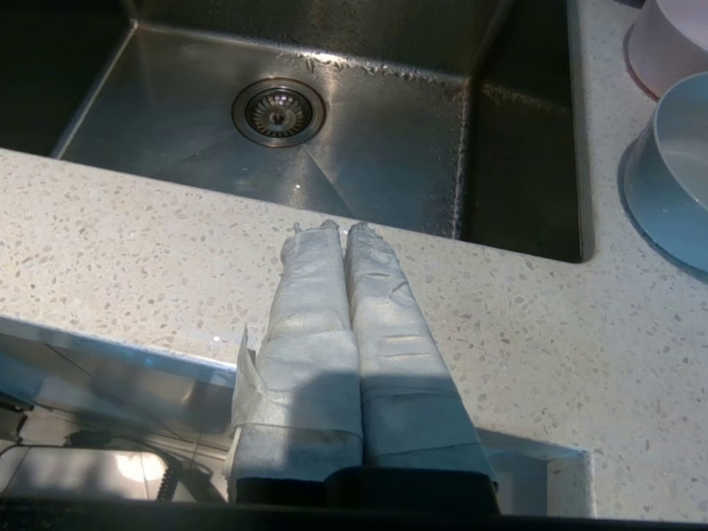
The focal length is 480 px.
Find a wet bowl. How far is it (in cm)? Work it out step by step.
Pixel: (693, 172)
Edges: (693, 75), (693, 266)
Apparent size = 266 - 75 = 191 px
Actual size ≈ 11.0 cm
Distance = focal length · actual size / apparent size = 480 · 11.0 / 191 = 27.6 cm
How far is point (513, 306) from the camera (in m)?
0.255
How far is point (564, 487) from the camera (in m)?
0.230
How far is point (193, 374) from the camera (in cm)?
24.6
